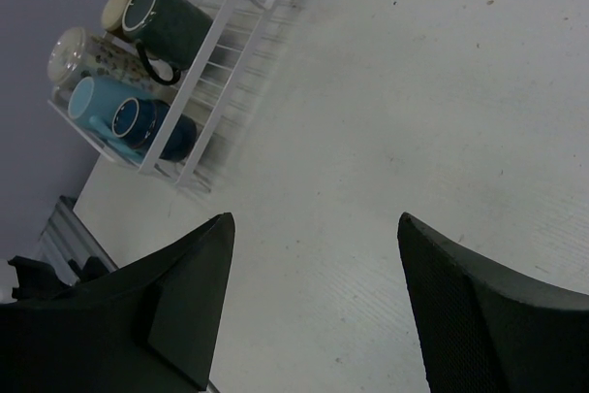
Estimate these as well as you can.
To centre the light blue cup at (98, 96) in the photo, should the light blue cup at (98, 96) be slid left or right, as seen from the camera?
Answer: Right
When handing tools across in bottom-to-top image order, which of the dark grey mug at (169, 28) or the light blue cup at (98, 96) passes over first?
Answer: The light blue cup
If you swept your eyes up from the bottom edge of the picture, which of the light blue cup at (98, 96) or the dark grey mug at (169, 28) would you come to first?
Answer: The light blue cup
